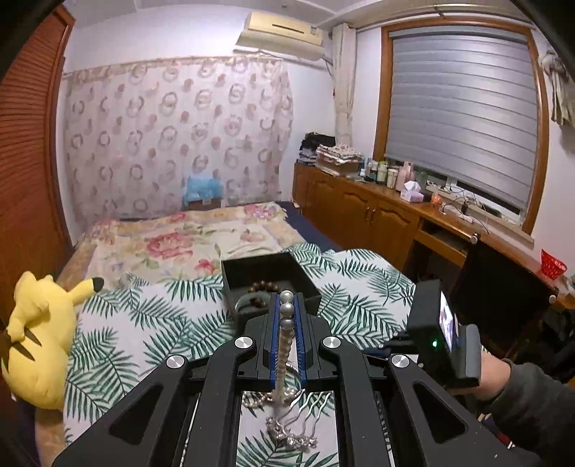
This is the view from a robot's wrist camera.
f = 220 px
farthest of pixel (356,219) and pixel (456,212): pixel (356,219)
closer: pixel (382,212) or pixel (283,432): pixel (283,432)
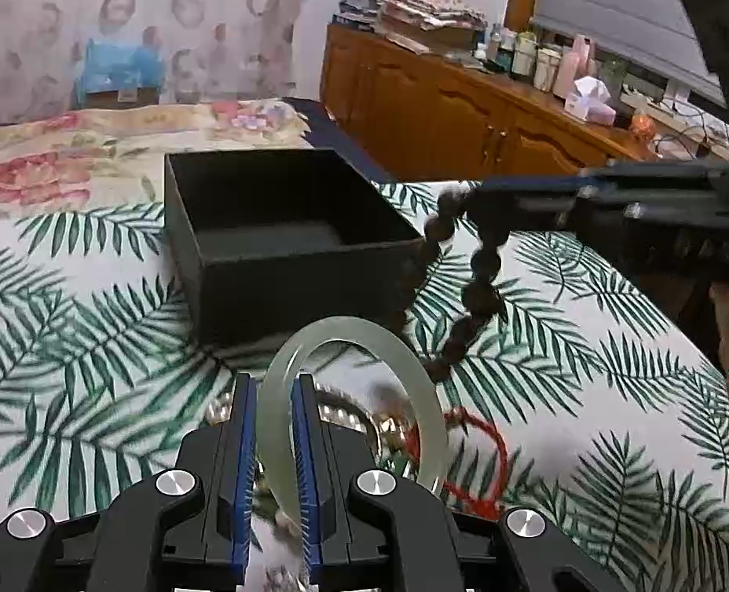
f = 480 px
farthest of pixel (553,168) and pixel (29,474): pixel (553,168)
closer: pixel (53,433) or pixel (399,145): pixel (53,433)
